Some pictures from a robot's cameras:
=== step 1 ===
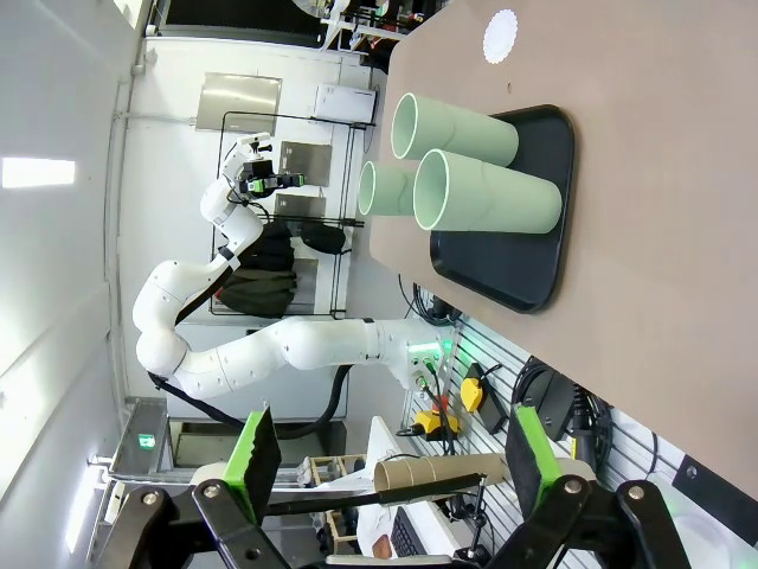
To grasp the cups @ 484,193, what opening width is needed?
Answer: About 7.5 cm
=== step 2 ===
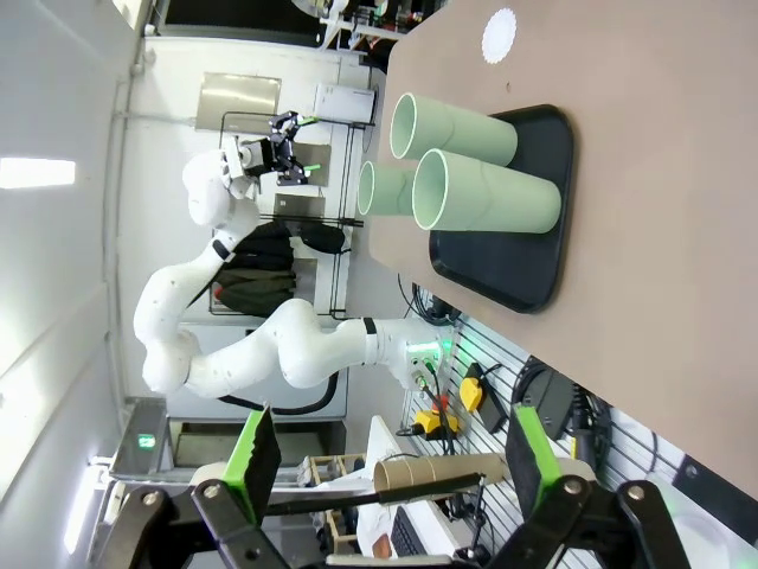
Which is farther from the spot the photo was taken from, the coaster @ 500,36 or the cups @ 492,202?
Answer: The coaster
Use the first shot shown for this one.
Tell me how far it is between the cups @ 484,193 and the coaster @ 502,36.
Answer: About 33.7 cm
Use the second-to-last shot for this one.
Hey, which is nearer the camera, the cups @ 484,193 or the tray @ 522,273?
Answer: The cups
